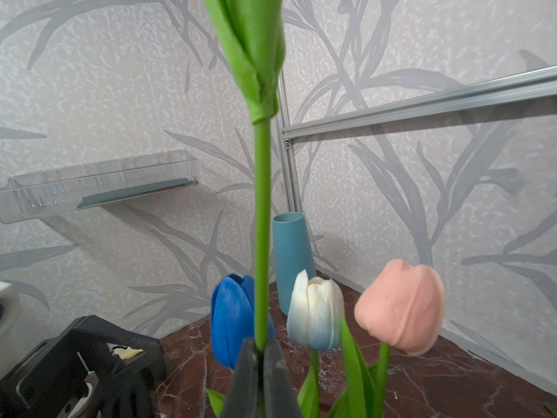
**Question:** Please compute the straight-line distance between pixel (144, 321) and pixel (18, 119). Measure in cm. Roughly is fine. Digits only.
**Answer:** 51

**Question:** What's the length of the vector from pixel (535, 197) to pixel (367, 244)? Measure in cm. Roughly is fine. Digits only.
**Answer:** 31

**Question:** Give the depth of pixel (535, 197) relative to the camera. Measure in cm. Roughly is fine. Digits only.
**Answer:** 37

**Question:** Estimate how far from the lens pixel (367, 244) is. Measure in cm. Roughly is fine. Digits only.
**Answer:** 63

**Question:** how far away is pixel (18, 119) from the camera in this shot
Measure in cm. Roughly is fine. Digits only.
**Answer:** 45

